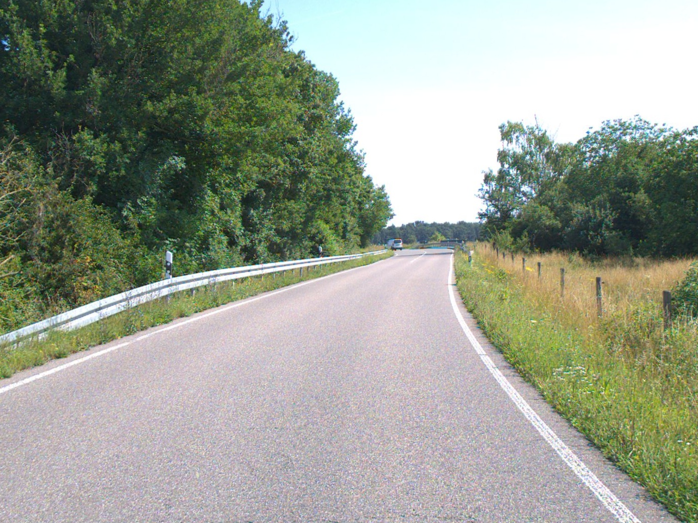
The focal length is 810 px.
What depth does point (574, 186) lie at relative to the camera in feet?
258

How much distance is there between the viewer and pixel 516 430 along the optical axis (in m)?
6.85

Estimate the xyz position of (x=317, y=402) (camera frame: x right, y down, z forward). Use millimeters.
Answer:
(-305, 1282, 7676)

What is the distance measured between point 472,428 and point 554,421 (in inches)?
34.8

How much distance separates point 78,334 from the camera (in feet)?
37.3

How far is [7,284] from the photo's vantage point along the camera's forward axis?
16.1 m

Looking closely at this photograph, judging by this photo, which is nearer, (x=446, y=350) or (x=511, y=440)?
(x=511, y=440)

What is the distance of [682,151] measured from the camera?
57.3 meters

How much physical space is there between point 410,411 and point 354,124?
42422 mm

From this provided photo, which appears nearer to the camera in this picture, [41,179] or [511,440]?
[511,440]

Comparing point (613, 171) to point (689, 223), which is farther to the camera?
point (613, 171)

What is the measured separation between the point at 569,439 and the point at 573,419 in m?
0.73

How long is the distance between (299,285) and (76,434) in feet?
71.7

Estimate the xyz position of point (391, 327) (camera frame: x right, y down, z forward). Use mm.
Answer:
(766, 1131, 14556)

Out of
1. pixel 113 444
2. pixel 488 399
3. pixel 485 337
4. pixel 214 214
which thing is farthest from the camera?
pixel 214 214

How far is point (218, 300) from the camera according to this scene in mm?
19220

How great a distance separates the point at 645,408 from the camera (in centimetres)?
676

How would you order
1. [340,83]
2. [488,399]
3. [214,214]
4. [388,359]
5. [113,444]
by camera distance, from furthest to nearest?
[340,83], [214,214], [388,359], [488,399], [113,444]

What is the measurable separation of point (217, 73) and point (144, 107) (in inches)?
94.1

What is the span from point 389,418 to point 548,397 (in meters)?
2.00

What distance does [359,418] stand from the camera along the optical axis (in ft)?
23.0

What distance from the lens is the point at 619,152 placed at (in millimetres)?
75942

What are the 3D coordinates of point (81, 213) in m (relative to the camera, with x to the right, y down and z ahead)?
(-6.27, -1.07, 18.75)
